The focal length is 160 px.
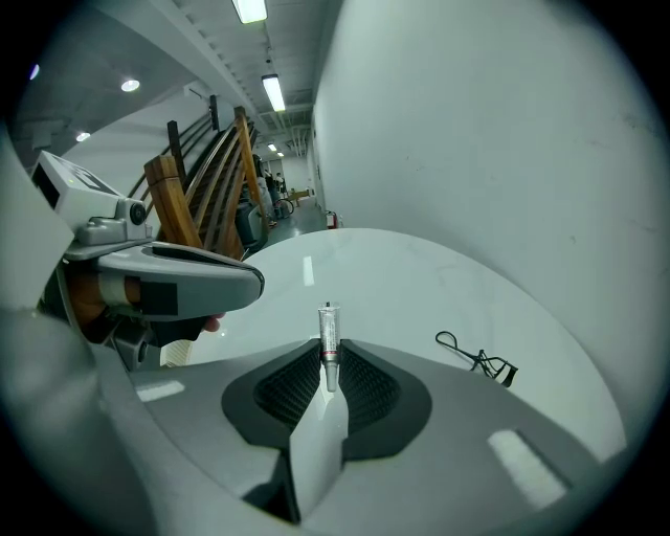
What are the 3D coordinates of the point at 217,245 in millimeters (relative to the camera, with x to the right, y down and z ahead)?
(-1119, -171, 1359)

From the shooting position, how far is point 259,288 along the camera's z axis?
10.5 cm

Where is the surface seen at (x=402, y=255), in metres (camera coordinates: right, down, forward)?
(0.159, -0.016, 0.336)

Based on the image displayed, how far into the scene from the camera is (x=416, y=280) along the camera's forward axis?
0.26m

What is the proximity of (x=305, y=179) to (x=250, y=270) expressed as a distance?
14.709 feet

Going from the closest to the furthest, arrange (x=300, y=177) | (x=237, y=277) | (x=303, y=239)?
(x=237, y=277)
(x=303, y=239)
(x=300, y=177)

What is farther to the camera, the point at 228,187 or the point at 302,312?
the point at 228,187

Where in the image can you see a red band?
[330, 352]

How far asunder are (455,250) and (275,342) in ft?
1.48

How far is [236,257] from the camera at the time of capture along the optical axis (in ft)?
5.77

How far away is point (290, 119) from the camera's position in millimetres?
2723

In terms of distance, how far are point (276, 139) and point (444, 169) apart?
14.187 ft

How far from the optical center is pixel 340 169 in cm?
134.3

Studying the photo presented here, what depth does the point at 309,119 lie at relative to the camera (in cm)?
285.5

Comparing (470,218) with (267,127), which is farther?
(267,127)

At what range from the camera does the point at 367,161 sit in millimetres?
759

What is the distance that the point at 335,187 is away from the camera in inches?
69.02

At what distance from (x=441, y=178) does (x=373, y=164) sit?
460 millimetres
